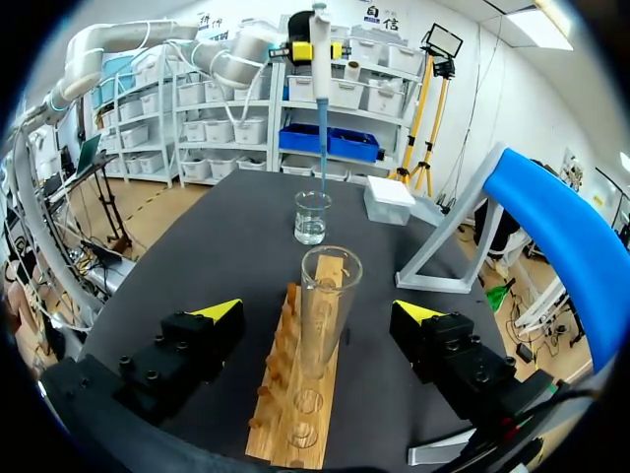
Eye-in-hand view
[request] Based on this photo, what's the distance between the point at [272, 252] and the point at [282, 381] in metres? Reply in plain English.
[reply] Straight-line distance, the point at [272, 252] to the point at [282, 381]: 0.23 metres.
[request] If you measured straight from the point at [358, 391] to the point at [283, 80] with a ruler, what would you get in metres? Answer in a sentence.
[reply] A string stretched from the point at [358, 391] to the point at [283, 80] would measure 1.88 metres.
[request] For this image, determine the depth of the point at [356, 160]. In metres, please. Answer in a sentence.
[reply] Seen from the camera, the point at [356, 160] lies at a depth of 1.66 metres.
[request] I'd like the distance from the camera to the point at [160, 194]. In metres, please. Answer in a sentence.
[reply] The point at [160, 194] appears at a camera distance of 1.91 metres.
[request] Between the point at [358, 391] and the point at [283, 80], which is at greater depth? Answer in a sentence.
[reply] From the camera's viewpoint, the farther of the point at [358, 391] and the point at [283, 80] is the point at [283, 80].
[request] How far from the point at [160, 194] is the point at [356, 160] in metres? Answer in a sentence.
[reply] The distance from the point at [356, 160] to the point at [160, 194] is 2.21 metres.
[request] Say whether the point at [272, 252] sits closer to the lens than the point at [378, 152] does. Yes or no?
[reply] yes
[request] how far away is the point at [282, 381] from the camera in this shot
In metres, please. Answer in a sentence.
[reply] From the lens, the point at [282, 381] is about 0.18 metres away.
